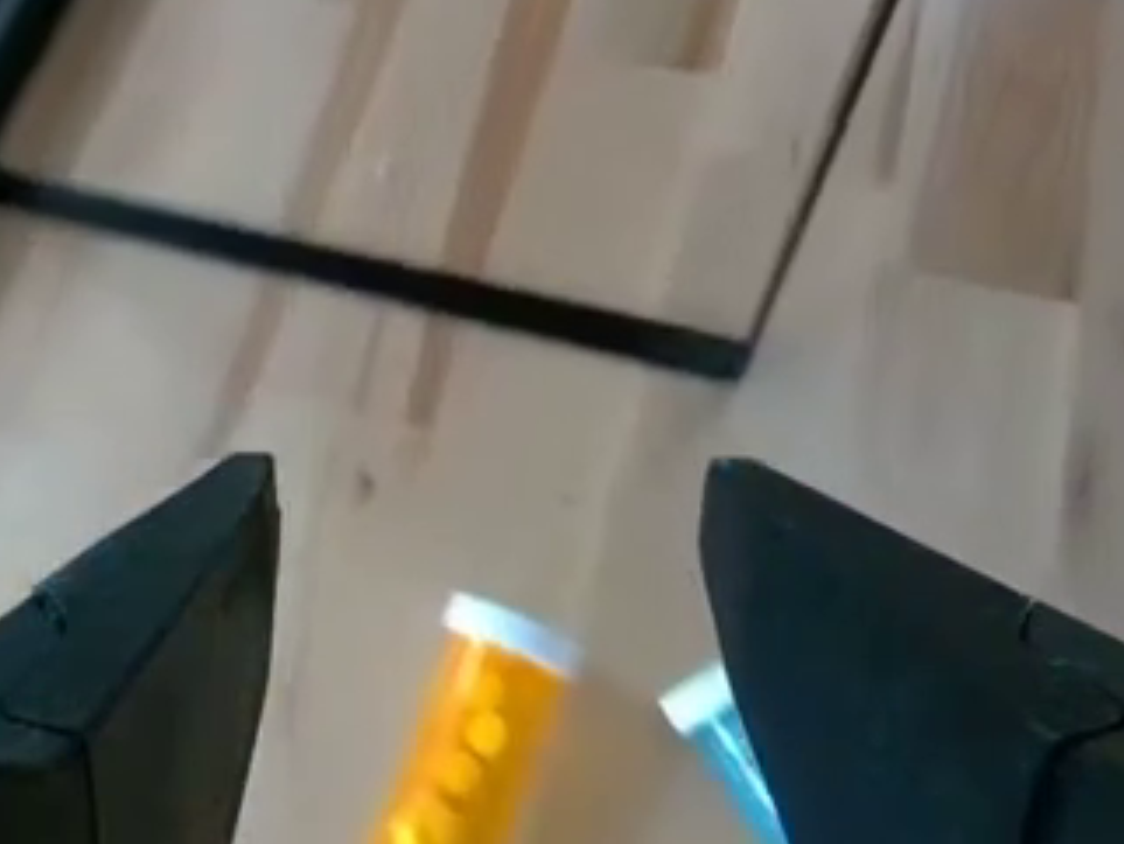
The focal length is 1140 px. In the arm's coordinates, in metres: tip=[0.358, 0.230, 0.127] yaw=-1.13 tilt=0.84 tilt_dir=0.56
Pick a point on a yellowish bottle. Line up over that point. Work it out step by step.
Yellowish bottle: pixel (509, 660)
Spot straight below the gripper: (551, 708)
Error right in the picture ≈ -0.008 m
Error up in the picture ≈ 0.007 m
Picture right, in the arm's axes = (cos(yaw), sin(yaw)) = (cos(-1.13), sin(-1.13)) = (0.427, -0.904)
Picture up, in the arm's axes = (-sin(yaw), cos(yaw)) = (0.904, 0.427)
Move = error right × picture right + error up × picture up = -0.008 × (0.427, -0.904) + 0.007 × (0.904, 0.427) = (0.003, 0.010) m
Target = tip + move = (0.358, 0.230) + (0.003, 0.010) = (0.361, 0.240) m
Distance to move = √(0.003² + 0.010²) = 0.010 m
Already lined up (within 0.02 m)? 0.010 < 0.02, so yes
